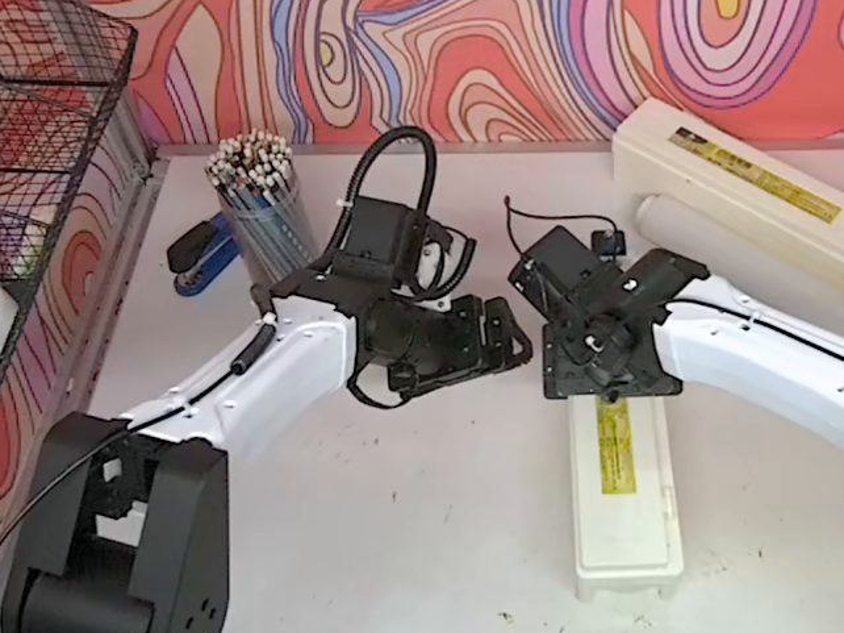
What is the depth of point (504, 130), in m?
1.253
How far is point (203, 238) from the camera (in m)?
1.078
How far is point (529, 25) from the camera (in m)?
1.134
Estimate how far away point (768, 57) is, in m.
1.177
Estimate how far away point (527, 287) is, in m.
0.755
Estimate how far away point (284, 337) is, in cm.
60.6
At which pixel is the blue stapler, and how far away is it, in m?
(196, 252), 1.064 m
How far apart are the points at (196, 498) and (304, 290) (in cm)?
22.3
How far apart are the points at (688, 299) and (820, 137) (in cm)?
68.9
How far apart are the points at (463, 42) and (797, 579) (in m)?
0.691
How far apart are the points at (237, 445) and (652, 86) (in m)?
0.797
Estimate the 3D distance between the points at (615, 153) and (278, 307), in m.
0.582
